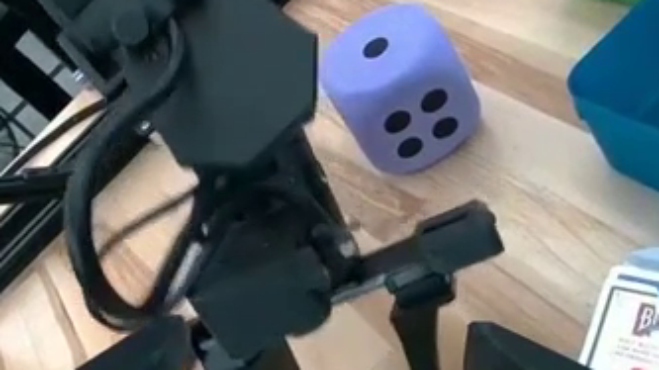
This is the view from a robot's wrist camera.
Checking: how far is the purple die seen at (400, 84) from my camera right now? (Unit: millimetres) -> about 392 mm
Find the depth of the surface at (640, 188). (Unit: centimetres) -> about 37.2 cm
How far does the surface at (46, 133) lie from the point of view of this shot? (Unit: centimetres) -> about 72.1 cm
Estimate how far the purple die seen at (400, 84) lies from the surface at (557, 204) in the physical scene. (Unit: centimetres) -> about 11.5 cm
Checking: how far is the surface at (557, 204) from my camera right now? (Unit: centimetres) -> about 38.9 cm
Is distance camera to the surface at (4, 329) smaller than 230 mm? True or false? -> false
